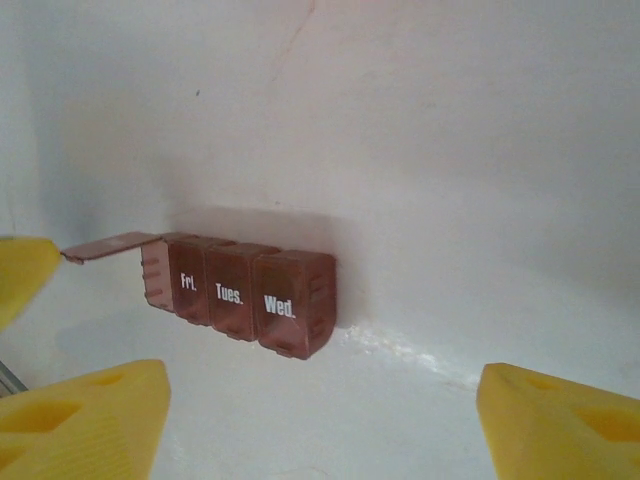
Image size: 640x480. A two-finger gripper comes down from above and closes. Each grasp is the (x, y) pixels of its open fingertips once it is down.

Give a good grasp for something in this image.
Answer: [[225, 189], [241, 363]]

